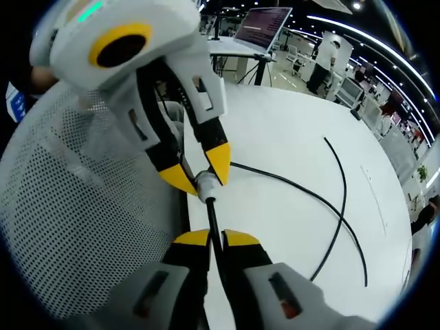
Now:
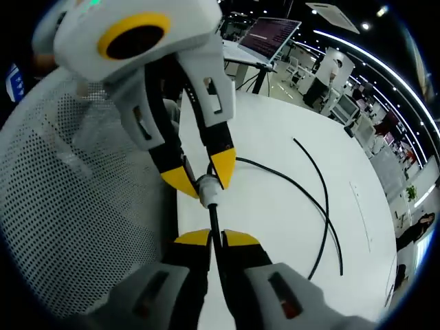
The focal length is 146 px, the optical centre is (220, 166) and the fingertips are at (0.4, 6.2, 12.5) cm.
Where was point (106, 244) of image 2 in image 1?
[122, 247]
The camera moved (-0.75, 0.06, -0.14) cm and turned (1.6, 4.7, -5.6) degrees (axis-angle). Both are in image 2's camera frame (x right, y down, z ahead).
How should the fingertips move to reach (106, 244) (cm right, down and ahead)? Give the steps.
Same point in image 1: (122, 247)
Lens distortion: too large to triangulate
Depth ≈ 13.7 cm
Right of the camera ≈ -16.3 cm
Down from the camera ≈ 11.1 cm
From the fingertips = (right, down, depth) - fingertips = (-16.3, 11.1, 13.7) - (0.4, 6.2, 12.5) = (-16.7, 4.9, 1.2) cm
Between the fingers? no
